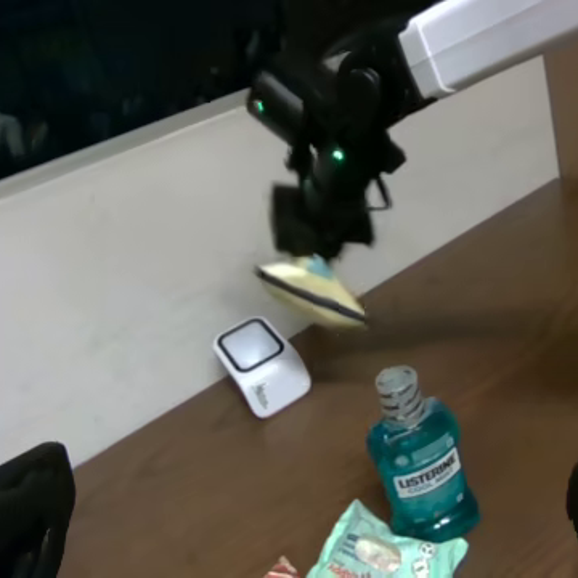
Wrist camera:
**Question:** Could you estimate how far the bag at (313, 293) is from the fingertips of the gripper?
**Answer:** approximately 420mm

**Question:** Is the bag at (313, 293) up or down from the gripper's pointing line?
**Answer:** down

